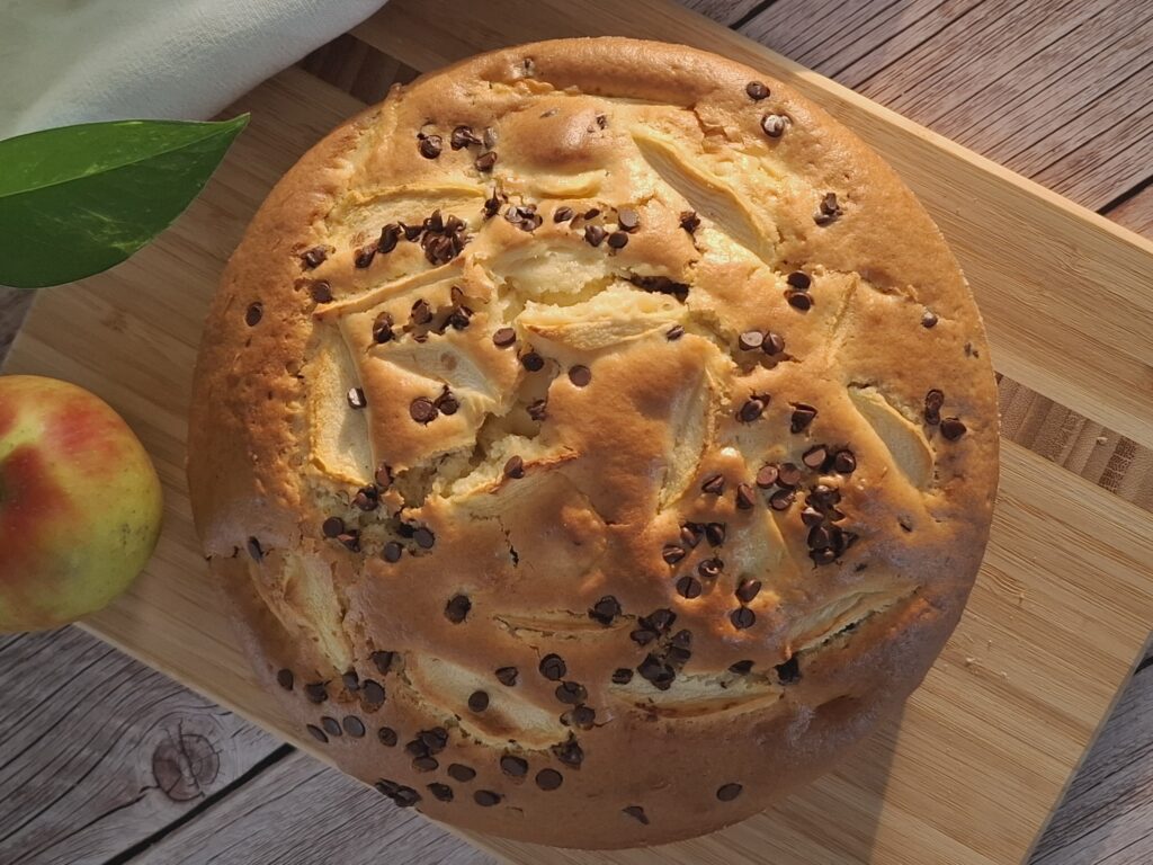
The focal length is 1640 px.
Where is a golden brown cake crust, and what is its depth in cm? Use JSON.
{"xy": [592, 442], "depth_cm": 46.3}
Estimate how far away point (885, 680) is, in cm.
49.0
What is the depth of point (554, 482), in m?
0.466
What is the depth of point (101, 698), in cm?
58.8
